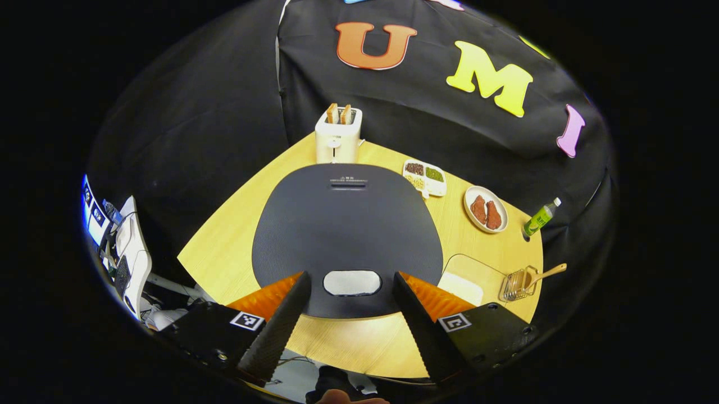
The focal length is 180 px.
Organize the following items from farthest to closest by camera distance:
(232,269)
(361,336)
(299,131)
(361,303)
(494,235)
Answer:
1. (299,131)
2. (494,235)
3. (232,269)
4. (361,336)
5. (361,303)

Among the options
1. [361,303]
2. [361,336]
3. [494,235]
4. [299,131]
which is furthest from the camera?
[299,131]

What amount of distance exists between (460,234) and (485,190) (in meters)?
0.24

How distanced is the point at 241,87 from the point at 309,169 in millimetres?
646

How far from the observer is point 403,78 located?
46.7cm

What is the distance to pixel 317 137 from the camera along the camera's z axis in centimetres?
41.2

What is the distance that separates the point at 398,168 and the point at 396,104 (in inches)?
11.41

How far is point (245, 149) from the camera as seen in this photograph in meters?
0.67

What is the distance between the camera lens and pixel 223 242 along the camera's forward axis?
31.7 centimetres

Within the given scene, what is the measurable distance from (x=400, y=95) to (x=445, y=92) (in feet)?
0.55

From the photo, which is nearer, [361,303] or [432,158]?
[361,303]

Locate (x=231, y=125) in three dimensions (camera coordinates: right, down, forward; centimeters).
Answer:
(-52.3, -36.6, 53.4)

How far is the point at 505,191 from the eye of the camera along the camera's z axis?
2.050ft

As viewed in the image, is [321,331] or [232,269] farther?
[232,269]

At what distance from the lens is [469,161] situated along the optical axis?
618 millimetres

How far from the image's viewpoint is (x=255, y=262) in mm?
148

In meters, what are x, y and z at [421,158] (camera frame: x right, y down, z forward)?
(0.265, -0.219, 0.703)

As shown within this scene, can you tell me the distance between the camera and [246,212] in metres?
0.38

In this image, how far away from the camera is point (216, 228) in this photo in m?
0.34

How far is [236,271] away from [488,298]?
0.57m

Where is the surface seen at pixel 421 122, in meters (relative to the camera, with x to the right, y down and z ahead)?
(0.234, -0.348, 0.581)

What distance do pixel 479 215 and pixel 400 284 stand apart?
441 mm

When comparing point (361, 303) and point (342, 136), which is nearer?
point (361, 303)
